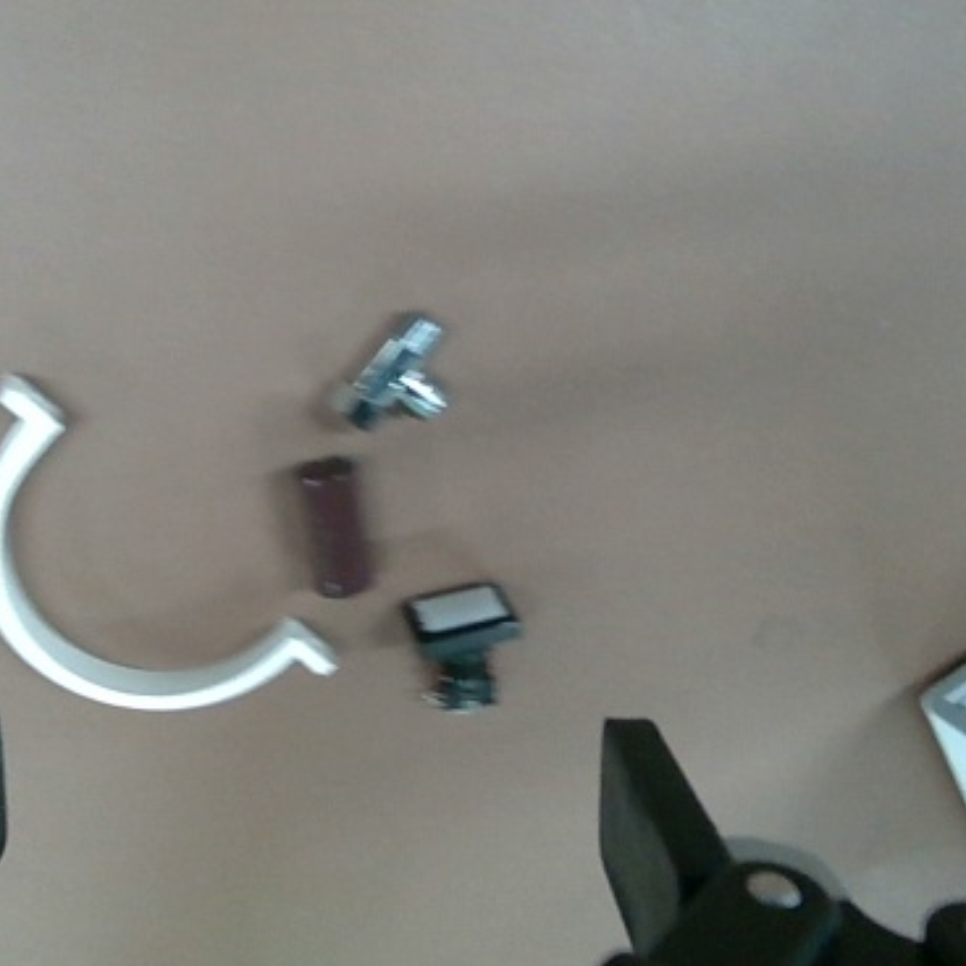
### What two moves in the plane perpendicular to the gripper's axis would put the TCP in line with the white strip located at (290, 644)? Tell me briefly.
Move 1.0 inches left and 3.4 inches down.

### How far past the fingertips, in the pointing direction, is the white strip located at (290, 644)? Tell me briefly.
Roughly 12.3 inches.

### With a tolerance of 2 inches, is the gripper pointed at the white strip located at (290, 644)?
Nope.

